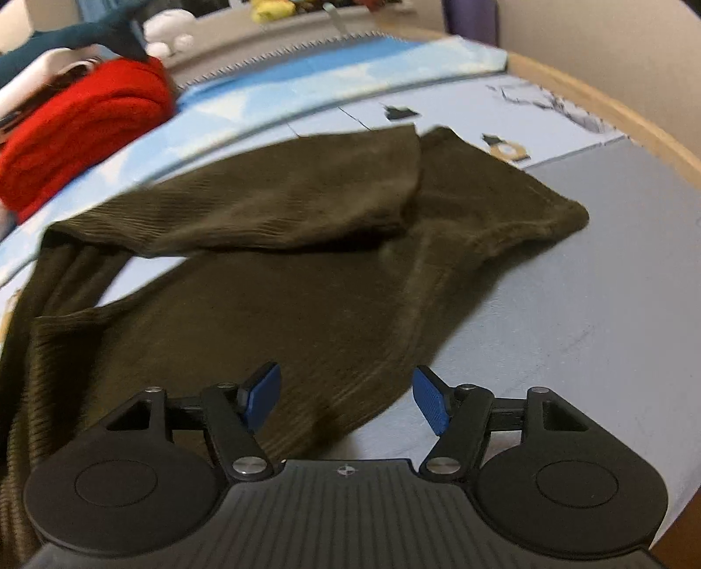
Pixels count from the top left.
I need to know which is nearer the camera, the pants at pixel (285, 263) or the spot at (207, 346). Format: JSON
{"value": "spot at (207, 346)"}
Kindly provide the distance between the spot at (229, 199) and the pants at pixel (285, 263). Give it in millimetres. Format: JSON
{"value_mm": 92}
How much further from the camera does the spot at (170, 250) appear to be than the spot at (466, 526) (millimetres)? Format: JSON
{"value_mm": 196}
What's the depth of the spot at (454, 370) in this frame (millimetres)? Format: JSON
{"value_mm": 165}
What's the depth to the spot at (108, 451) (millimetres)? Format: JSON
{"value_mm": 50}
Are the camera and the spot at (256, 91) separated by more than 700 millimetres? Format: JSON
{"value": false}
